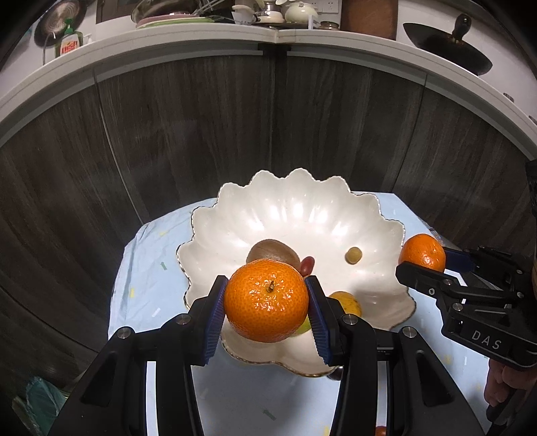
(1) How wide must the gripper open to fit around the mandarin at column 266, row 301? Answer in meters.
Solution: ~0.042 meters.
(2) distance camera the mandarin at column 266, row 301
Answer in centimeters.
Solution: ~8.9 centimeters.
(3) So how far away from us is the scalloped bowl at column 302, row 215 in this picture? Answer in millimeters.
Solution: ~322 millimeters.
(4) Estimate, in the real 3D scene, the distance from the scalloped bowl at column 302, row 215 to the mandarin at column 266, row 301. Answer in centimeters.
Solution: ~24.5 centimeters.
